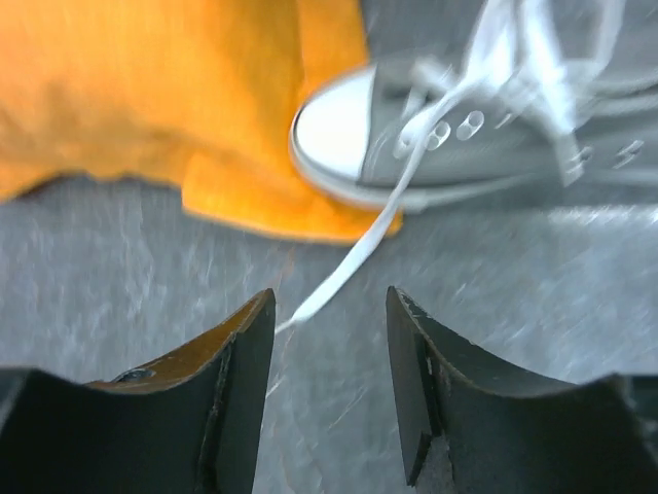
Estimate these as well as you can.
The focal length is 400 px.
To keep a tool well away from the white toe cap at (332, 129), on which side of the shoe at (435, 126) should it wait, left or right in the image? Right.
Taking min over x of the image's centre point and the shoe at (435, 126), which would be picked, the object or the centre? The centre.
